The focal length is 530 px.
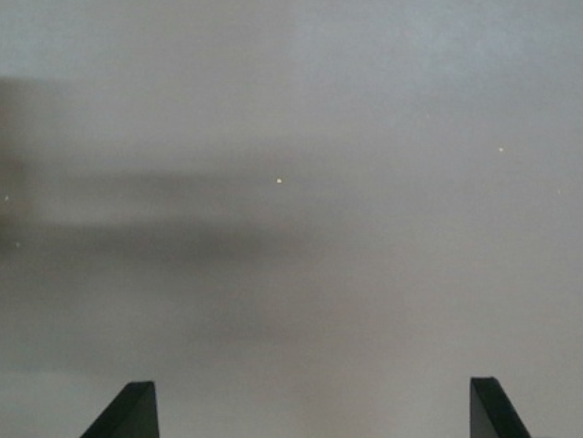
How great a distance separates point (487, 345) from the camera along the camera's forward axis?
60.7 cm

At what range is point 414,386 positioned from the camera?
630mm

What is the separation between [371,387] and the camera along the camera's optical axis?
2.091ft

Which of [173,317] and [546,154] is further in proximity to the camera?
[173,317]

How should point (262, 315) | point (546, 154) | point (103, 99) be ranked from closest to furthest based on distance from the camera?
point (546, 154)
point (103, 99)
point (262, 315)

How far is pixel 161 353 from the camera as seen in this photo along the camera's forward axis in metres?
0.658

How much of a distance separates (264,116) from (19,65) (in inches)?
10.44

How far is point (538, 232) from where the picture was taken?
1.857 ft

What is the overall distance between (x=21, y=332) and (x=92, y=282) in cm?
11.4

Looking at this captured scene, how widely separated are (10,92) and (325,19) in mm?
348

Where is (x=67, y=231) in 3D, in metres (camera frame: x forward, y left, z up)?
(0.631, 0.252, -0.013)

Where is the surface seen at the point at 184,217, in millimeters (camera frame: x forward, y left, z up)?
(610, 118, 2)

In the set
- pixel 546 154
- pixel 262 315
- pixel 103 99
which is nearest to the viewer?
pixel 546 154

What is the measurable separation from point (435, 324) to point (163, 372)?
32.9 centimetres

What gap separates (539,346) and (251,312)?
34.0cm

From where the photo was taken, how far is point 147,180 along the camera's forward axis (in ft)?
1.983

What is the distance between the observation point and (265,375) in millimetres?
649

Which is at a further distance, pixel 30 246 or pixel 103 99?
pixel 30 246

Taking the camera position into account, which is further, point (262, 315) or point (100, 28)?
point (262, 315)

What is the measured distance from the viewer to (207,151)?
0.588 meters

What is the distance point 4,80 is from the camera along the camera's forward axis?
1.950 feet

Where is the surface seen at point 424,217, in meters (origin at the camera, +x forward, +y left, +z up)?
(0.577, -0.147, 0.001)
